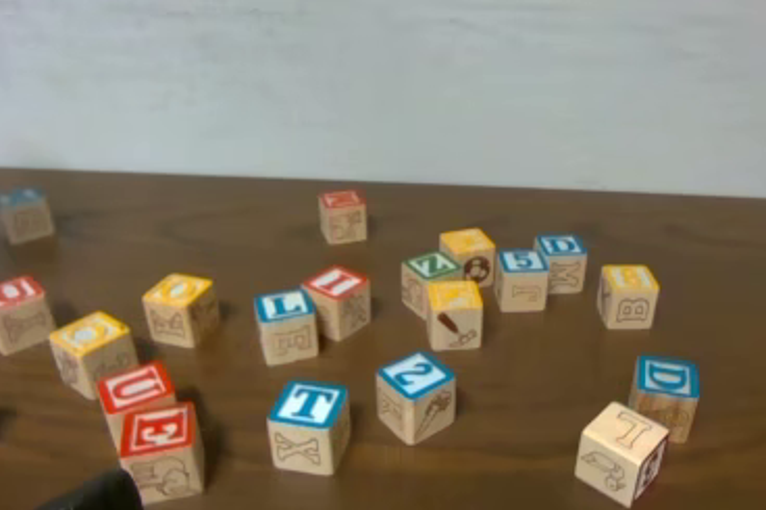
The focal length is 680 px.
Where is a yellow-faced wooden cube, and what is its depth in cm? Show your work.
Position in the image: (92, 342)
Endpoints: (61, 371), (130, 337)
Size in pixels = sqrt((130 - 61)^2 + (371 - 337)^2) = 77 px
True size: about 3.8 cm
Depth = focal length * true size / size in pixels = 680 * 3.8 / 77 = 33.6 cm
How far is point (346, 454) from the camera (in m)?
0.33
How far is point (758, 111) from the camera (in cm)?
59.5
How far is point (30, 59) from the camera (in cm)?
56.5
